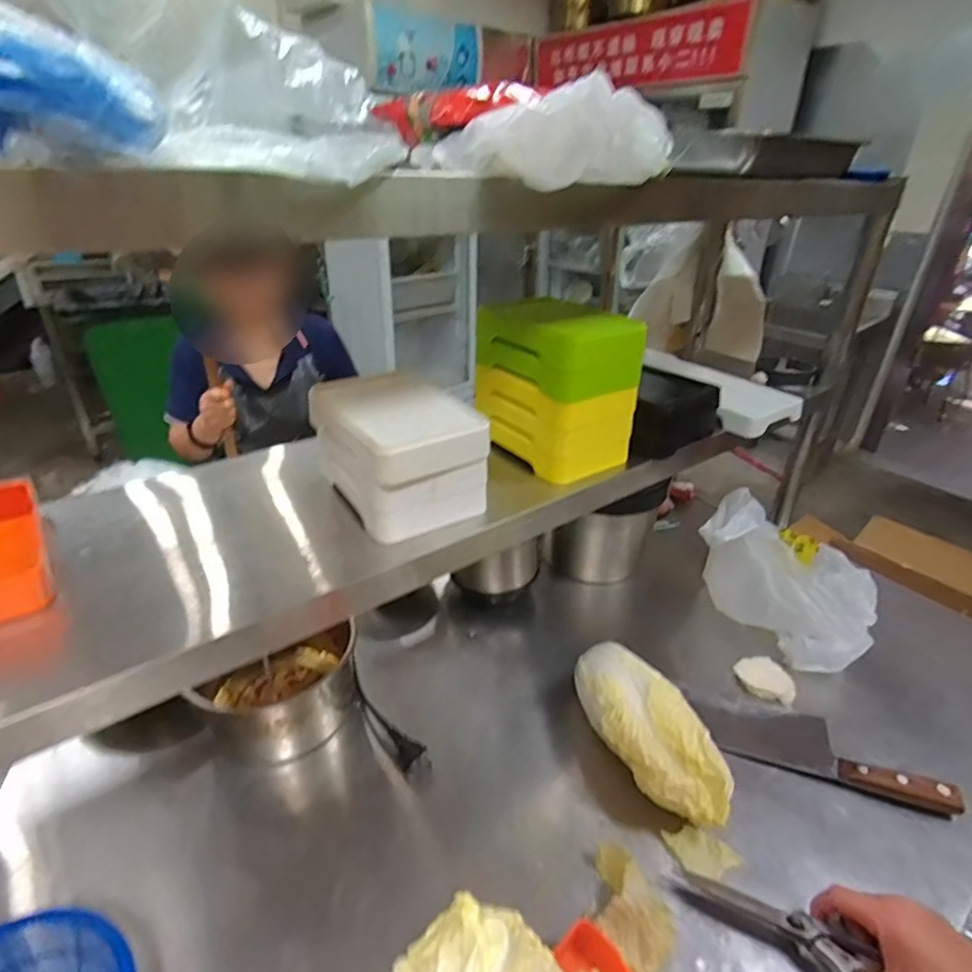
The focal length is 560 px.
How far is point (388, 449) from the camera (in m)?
0.494
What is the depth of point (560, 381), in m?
0.587
